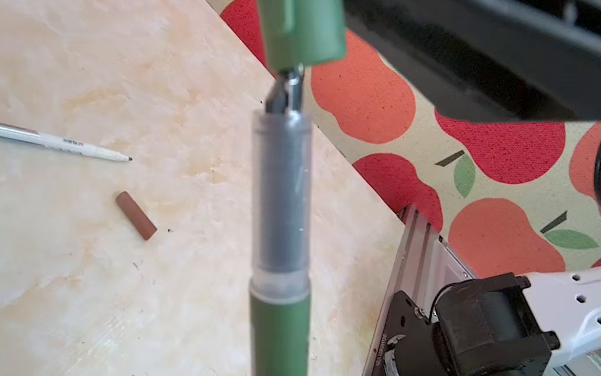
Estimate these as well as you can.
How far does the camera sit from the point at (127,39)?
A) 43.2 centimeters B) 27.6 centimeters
A) 43.2 centimeters
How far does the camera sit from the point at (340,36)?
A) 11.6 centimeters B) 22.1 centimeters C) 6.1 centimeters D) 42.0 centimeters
C) 6.1 centimeters
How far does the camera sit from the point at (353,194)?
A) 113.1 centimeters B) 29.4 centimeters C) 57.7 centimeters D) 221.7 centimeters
C) 57.7 centimeters
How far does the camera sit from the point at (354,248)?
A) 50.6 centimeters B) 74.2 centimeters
A) 50.6 centimeters
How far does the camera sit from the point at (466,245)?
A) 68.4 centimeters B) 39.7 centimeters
A) 68.4 centimeters
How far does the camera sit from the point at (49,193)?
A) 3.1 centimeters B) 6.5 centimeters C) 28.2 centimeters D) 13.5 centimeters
C) 28.2 centimeters
